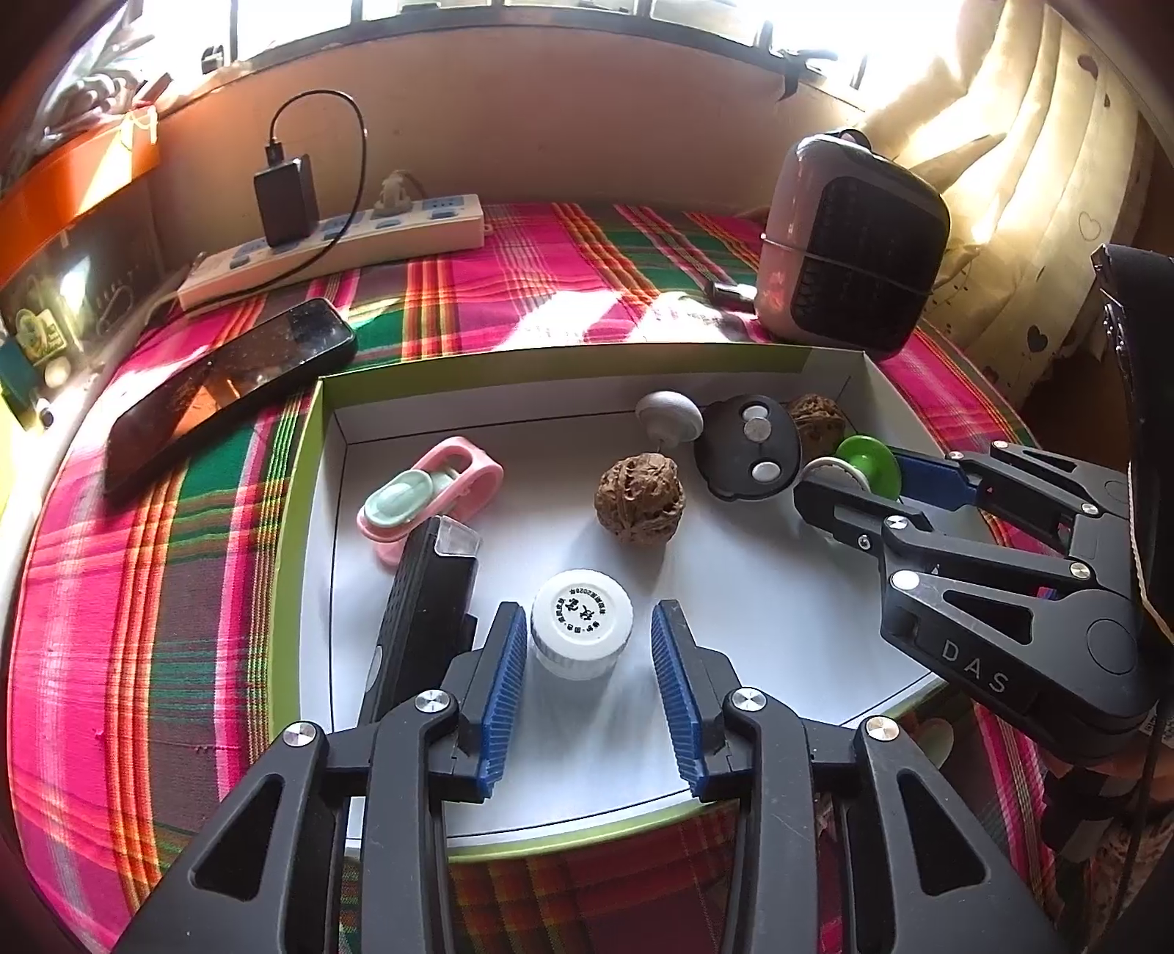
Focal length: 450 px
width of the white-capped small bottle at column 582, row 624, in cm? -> 2.6 centimeters
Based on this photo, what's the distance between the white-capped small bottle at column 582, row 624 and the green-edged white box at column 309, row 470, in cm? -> 9.4 centimeters
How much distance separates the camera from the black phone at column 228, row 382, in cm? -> 16.8 centimeters
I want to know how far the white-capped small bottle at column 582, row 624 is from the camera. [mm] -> 112 millimeters
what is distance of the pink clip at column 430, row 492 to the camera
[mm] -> 126 millimeters
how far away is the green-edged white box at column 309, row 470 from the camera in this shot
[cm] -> 12.1 centimeters
